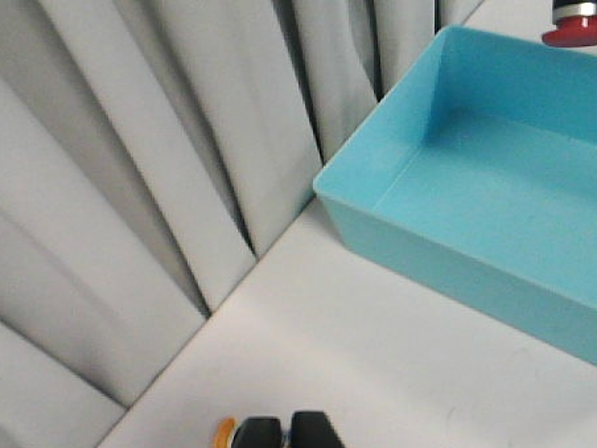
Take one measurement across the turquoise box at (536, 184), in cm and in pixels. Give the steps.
Physical size ≈ 24.6 cm
Opposite edges: (478, 308), (596, 57)
Apparent size = √((596 − 478)² + (308 − 57)²) = 277 px
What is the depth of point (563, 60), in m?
0.596
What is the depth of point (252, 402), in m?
0.602
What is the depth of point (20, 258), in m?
0.447
